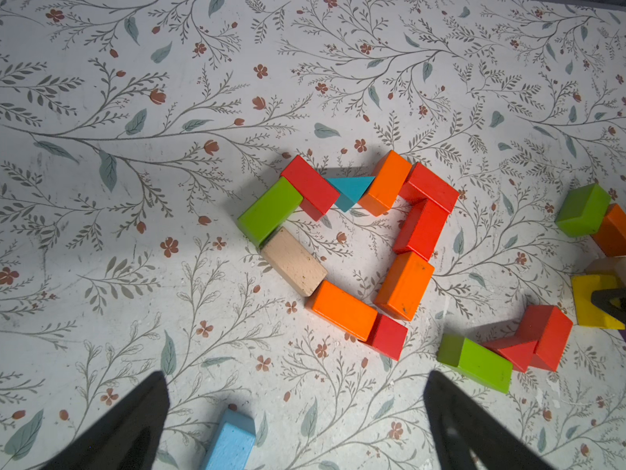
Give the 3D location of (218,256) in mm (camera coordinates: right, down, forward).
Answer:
(-92, 20, 251)

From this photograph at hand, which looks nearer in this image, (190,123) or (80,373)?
(80,373)

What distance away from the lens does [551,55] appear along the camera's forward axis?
0.45m

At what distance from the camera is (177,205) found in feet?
0.82

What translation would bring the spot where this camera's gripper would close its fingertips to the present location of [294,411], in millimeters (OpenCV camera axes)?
(-11, 103, 149)

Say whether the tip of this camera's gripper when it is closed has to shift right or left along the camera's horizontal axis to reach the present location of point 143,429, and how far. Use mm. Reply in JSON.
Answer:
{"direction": "left", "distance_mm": 46}

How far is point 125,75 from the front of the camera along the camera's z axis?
0.852ft

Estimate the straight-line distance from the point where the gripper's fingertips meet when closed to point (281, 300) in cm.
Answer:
16.7

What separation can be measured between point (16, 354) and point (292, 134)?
308mm

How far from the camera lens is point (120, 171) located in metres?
0.24

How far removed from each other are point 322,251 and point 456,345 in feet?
0.53

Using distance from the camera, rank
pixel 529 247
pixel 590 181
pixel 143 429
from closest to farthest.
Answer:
pixel 143 429, pixel 529 247, pixel 590 181

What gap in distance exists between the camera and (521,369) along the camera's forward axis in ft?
0.94

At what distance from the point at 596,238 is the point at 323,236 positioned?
1.268 feet

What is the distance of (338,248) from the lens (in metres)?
0.29

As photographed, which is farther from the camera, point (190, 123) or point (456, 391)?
point (190, 123)

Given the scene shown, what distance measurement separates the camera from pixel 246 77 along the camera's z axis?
29.7 cm

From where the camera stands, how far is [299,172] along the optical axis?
26.0cm

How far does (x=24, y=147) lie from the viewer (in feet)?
0.73

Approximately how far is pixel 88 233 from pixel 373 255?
0.915ft

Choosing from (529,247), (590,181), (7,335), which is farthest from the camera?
(590,181)

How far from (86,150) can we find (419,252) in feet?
1.12

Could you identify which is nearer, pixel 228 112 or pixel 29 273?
pixel 29 273

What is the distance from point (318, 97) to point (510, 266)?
12.05 inches

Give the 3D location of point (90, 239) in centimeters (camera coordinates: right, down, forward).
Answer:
(-20.1, 0.4, 22.4)

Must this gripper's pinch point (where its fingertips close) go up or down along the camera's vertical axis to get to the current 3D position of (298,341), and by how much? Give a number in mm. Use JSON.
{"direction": "down", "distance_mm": 47}

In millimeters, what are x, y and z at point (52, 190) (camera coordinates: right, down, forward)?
(-237, -38, 222)
